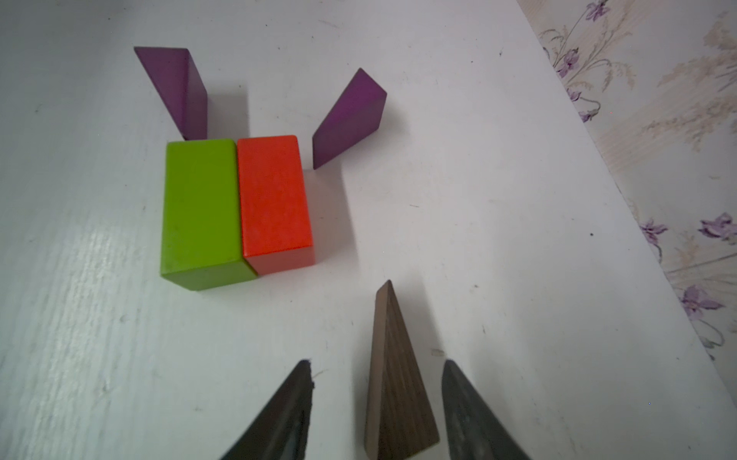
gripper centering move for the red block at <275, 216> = 4 cm to the left and 4 cm up
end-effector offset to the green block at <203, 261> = 7 cm to the left, 3 cm up and 3 cm forward
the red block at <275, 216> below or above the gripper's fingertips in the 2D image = above
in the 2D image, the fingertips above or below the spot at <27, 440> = above
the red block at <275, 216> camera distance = 12 cm
